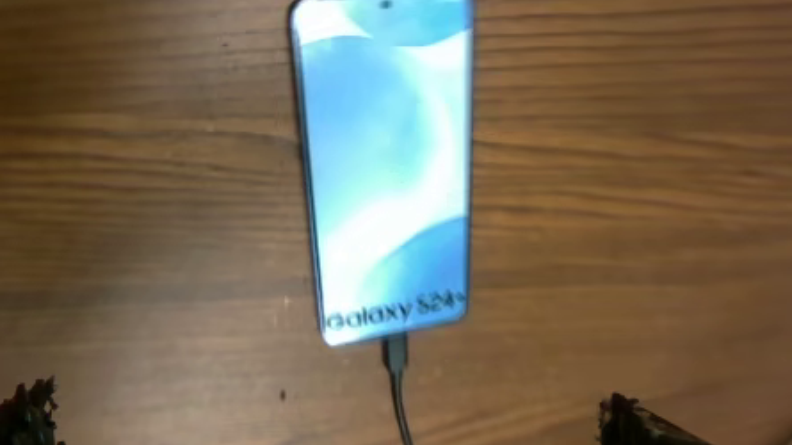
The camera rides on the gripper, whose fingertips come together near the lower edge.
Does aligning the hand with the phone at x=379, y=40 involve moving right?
yes
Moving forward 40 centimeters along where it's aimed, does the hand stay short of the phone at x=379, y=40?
no
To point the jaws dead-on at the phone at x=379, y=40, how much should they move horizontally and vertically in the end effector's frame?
1.9 centimeters right, then 3.7 centimeters up
